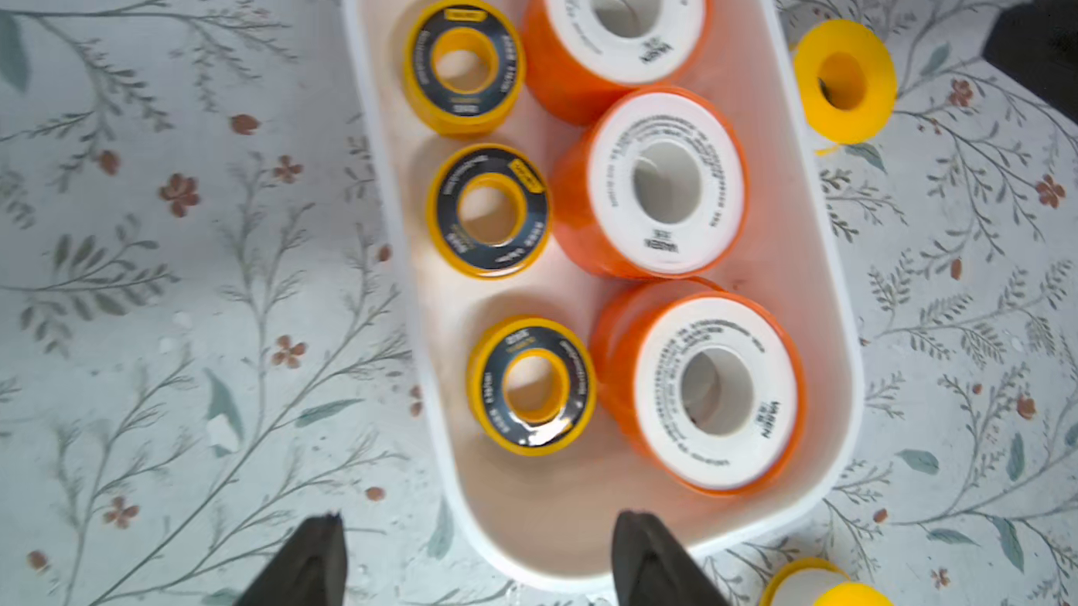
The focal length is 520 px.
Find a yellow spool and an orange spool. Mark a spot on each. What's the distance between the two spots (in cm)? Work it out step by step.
Yellow spool: at (840, 58), depth: about 25.8 cm
Orange spool: at (619, 4), depth: about 22.3 cm
Offset in the image plane: about 11.9 cm
Depth offset = 25.8 - 22.3 = 3.5 cm
Straight-line distance = sqrt(offset in the image plane^2 + depth offset^2) = sqrt(11.9^2 + 3.5^2) = 12.4 cm
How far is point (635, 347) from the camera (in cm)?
20.5
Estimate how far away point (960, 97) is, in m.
0.291
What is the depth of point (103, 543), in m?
0.209
